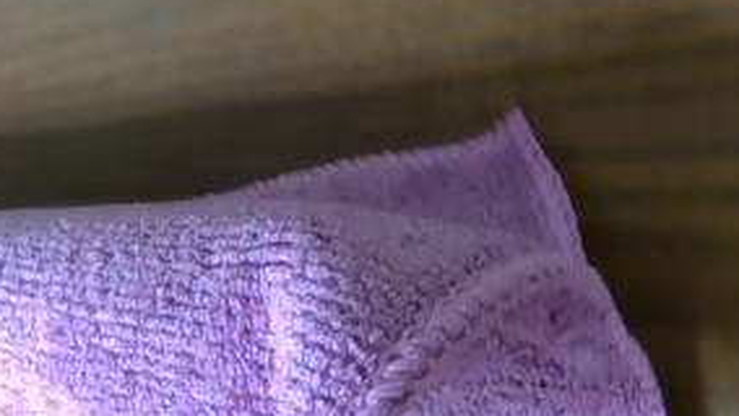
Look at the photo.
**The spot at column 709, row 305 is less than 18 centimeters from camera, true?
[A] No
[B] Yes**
[B] Yes

